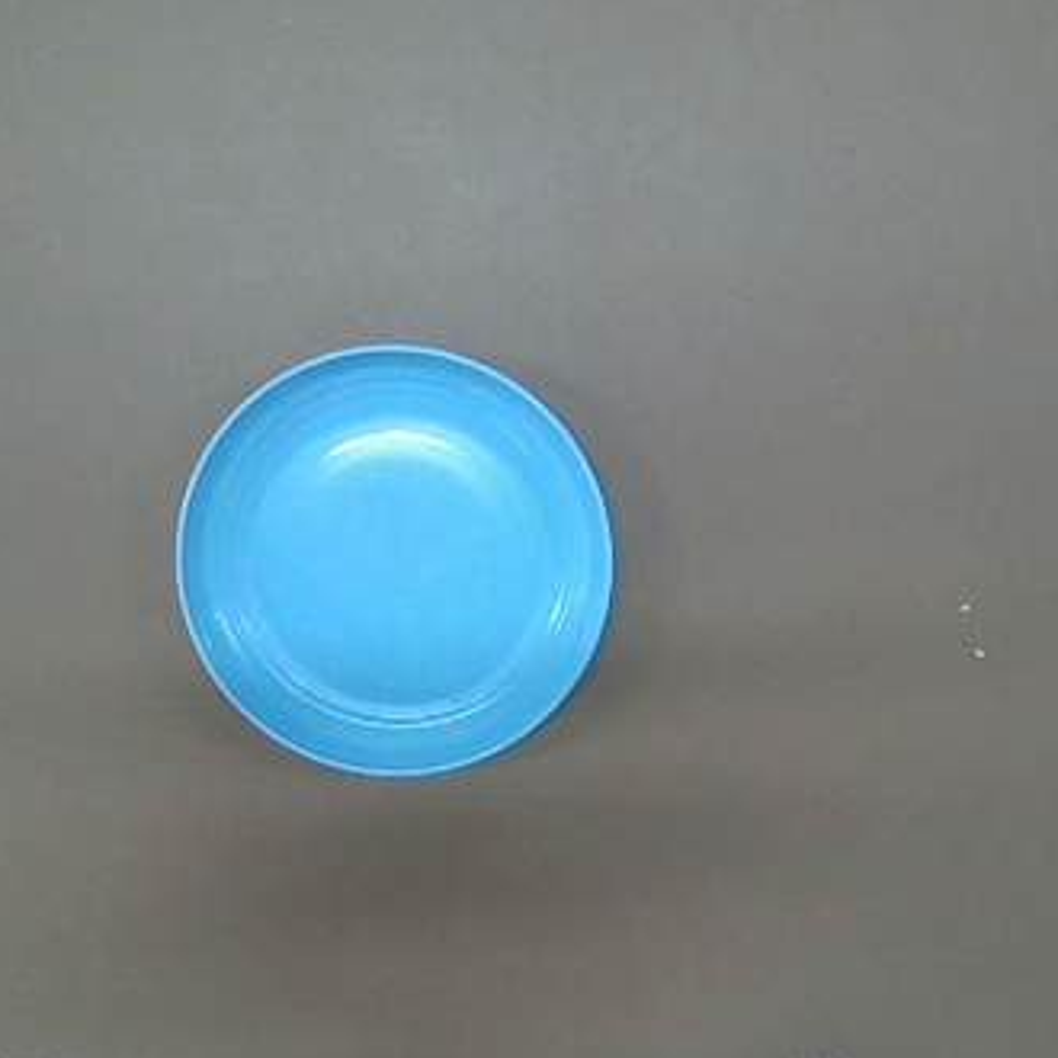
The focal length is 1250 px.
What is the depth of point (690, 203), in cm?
55.9
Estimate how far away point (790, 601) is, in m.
0.59
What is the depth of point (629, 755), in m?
0.61
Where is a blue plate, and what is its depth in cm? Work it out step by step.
Position in the image: (392, 530)
Opposite edges: (177, 561), (610, 561)
Size in pixels = 610 − 177 = 433 px
True size ≈ 19.7 cm
Depth = focal length × true size ÷ size in pixels = 1250 × 19.7 ÷ 433 = 56.9 cm
